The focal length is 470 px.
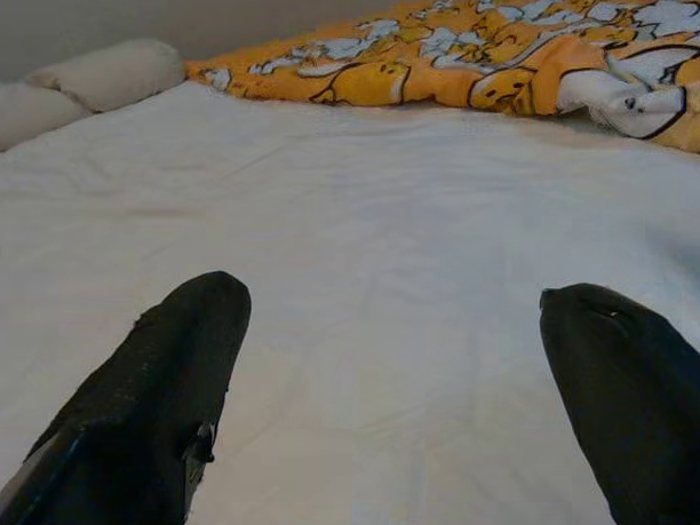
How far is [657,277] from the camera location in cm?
36.8

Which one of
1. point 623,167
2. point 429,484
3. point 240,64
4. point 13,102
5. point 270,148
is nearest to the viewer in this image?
point 429,484

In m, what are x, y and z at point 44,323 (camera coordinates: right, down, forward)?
(-0.290, 0.057, 0.447)

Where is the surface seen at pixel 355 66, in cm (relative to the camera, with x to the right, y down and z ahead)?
(0.8, -32.8, 78.6)

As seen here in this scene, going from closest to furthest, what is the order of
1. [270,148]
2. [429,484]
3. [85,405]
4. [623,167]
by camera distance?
[85,405] < [429,484] < [623,167] < [270,148]

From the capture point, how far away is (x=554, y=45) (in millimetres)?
604

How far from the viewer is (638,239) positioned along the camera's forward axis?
402mm

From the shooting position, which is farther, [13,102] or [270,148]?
[13,102]

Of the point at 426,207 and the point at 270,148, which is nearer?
the point at 426,207

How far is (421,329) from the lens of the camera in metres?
0.36

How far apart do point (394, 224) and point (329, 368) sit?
18.8 centimetres

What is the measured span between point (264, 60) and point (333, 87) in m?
0.37

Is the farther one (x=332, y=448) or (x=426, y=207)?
(x=426, y=207)

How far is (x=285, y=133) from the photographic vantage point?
73.5 cm

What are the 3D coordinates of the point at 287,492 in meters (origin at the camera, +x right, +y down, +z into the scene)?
(-0.037, 0.136, 0.277)

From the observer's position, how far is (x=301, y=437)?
0.30 meters

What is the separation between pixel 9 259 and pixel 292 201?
342mm

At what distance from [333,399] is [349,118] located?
1.716ft

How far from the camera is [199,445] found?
75mm

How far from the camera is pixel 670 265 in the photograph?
1.231 feet

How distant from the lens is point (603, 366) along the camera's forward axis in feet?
0.25

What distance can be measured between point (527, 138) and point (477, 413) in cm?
39.6

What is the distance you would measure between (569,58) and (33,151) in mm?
902
